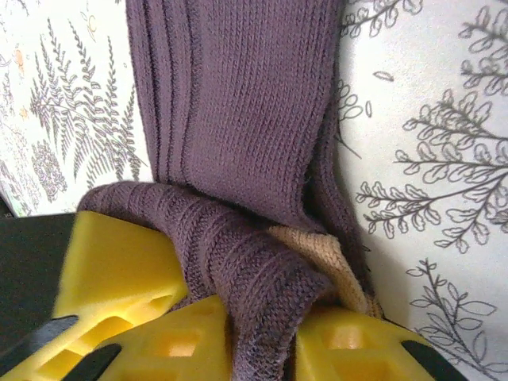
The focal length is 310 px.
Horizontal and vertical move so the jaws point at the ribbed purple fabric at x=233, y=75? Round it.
left by 1 cm; up by 6 cm

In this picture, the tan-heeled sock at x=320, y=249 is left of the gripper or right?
right

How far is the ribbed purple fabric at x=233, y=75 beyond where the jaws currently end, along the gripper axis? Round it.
approx. 3 cm

